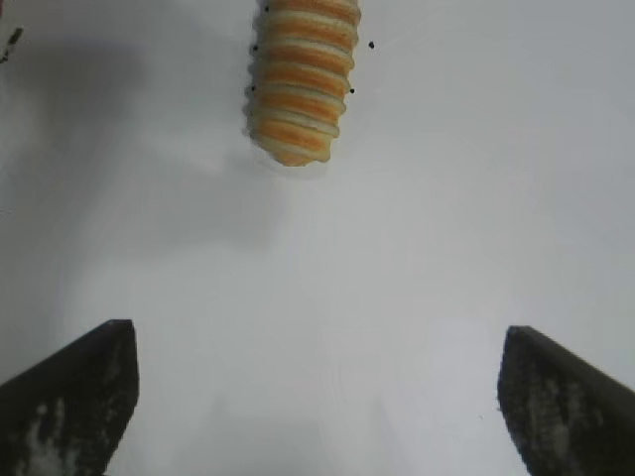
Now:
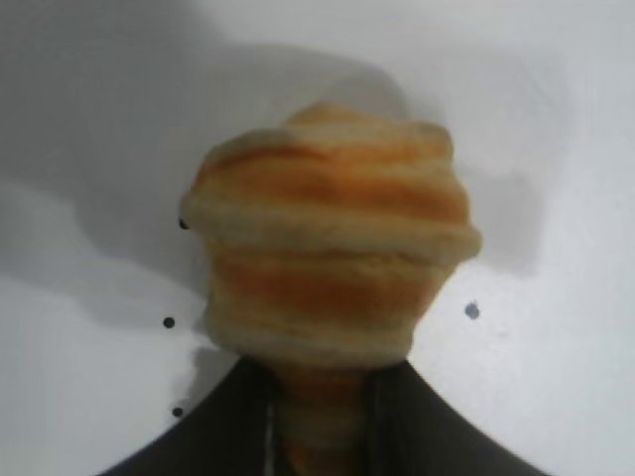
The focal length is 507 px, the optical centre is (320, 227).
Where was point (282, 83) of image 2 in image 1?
out of view
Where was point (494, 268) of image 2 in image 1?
[404, 54]
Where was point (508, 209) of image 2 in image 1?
[410, 19]
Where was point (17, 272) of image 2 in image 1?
[145, 50]
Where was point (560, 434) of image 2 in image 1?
[448, 162]
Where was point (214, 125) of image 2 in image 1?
out of view
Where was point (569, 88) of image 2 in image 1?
out of view
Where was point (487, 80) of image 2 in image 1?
out of view
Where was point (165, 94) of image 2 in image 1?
out of view
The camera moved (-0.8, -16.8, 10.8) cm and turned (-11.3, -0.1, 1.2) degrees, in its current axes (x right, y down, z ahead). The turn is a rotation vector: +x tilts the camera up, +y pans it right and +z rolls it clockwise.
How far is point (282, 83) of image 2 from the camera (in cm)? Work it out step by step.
Match in image 1: out of view, so can't triangulate
Depth by eye ≈ 14.4 cm
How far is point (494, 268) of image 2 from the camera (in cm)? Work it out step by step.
Match in image 1: (404, 54)
Lens distortion: small
Without the rotation = (404, 54) rotated by (11.3, 0.1, -1.2) degrees = (408, -69)
Parallax in y = -69 - 268 = -337 px
Pixels from centre = -69 - 227 = -296 px
Depth = (focal length · move down - pixels from centre · move ahead) / parallax = (507 · (-16.8) - (-296) · 10.8) / (-337) = (-8517.6 - (-3196.8)) / (-337) = -5320.8 / (-337) = 15.8 cm
